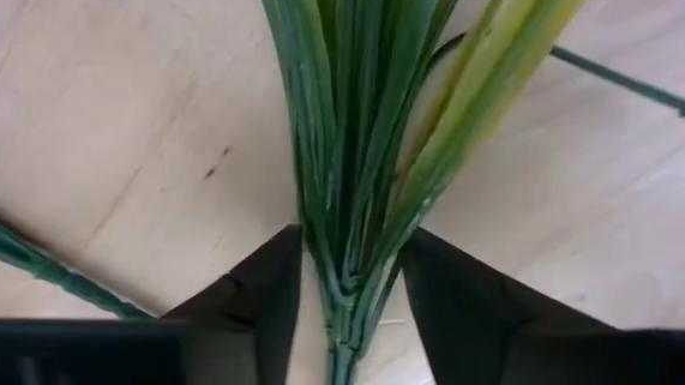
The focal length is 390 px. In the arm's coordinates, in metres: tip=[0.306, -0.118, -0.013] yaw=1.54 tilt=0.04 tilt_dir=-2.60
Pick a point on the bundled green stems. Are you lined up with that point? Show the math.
Bundled green stems: pixel (349, 194)
Going straight down, the gripper lands at: (340, 240)
Gap right in the image ≈ 0.001 m
Gap up in the image ≈ 0.018 m
Image right, in the arm's axes = (cos(yaw), sin(yaw)) = (cos(1.54), sin(1.54)) = (0.031, 1.000)
Image up, in the arm's axes = (-sin(yaw), cos(yaw)) = (-1.000, 0.031)
Move = gap right * image right + gap up * image up = 0.001 * (0.031, 1.000) + 0.018 * (-1.000, 0.031) = (-0.018, 0.002) m
Goal = tip + move = (0.306, -0.118) + (-0.018, 0.002) = (0.288, -0.116) m
Length of the move = sqrt((-0.018)^2 + 0.002^2) = 0.018 m
Lined up (within 0.02 m)? 0.018 < 0.02, so yes
